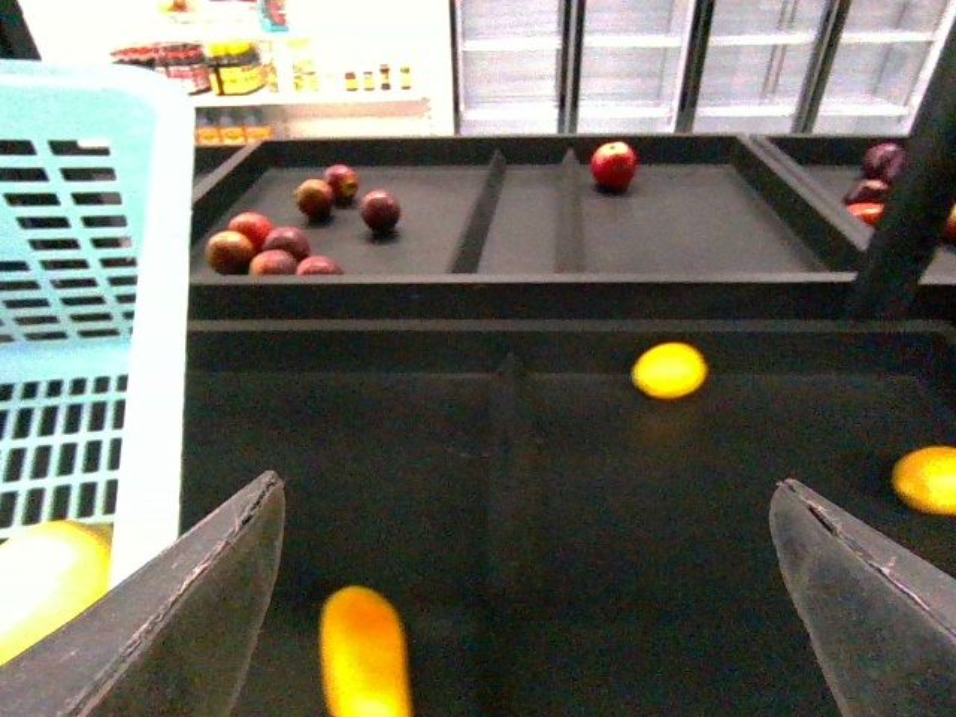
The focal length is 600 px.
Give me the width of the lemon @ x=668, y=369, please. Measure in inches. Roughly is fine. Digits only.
3
